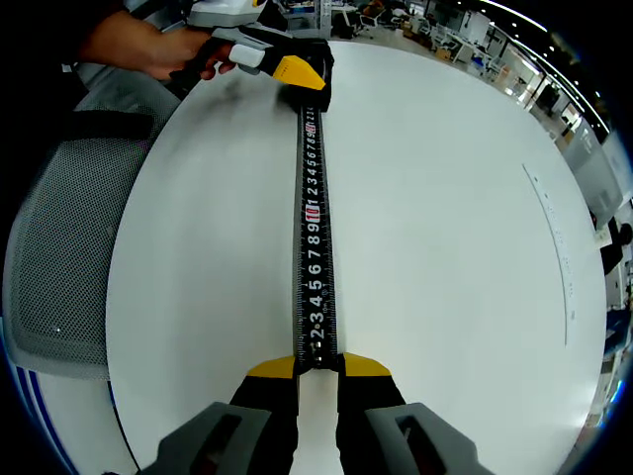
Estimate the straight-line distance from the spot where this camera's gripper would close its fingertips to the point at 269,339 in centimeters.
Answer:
3.8

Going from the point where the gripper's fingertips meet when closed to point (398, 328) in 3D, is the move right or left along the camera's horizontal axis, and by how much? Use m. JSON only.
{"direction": "right", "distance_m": 0.050}

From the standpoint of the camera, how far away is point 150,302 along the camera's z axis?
13.3 centimetres

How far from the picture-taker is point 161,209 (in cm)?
16.0

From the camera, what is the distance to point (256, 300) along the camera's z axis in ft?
0.451

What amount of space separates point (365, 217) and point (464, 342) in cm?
13.2

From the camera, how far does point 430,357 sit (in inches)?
4.92

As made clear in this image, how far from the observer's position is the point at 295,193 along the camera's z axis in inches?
6.18

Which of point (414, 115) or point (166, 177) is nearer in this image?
point (166, 177)

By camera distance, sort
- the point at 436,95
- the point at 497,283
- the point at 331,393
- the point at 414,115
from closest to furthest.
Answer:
the point at 331,393, the point at 497,283, the point at 414,115, the point at 436,95

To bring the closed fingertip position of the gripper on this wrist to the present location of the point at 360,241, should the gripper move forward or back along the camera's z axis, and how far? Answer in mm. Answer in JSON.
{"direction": "forward", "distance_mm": 26}

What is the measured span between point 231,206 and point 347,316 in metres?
0.124

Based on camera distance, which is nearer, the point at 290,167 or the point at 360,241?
the point at 360,241

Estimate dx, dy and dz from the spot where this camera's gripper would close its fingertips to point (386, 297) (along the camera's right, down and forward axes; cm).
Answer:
(4.2, -3.0, 1.4)

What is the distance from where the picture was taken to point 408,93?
22.2cm

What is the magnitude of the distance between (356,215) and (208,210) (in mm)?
124

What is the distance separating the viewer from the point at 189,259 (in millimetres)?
145

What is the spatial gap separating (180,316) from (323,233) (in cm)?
12.7

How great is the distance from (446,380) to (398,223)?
0.134 m

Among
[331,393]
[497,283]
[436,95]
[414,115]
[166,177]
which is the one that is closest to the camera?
[331,393]

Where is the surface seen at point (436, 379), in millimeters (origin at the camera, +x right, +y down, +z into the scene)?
(88, 97, 119)

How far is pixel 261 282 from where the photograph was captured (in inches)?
5.57

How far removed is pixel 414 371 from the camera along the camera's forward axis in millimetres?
122

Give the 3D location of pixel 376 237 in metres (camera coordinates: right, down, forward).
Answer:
(0.042, -0.010, 0.152)

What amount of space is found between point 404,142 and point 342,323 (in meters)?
0.184

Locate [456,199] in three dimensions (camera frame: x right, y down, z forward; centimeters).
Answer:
(13.1, -5.0, 16.6)

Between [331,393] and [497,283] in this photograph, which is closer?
[331,393]
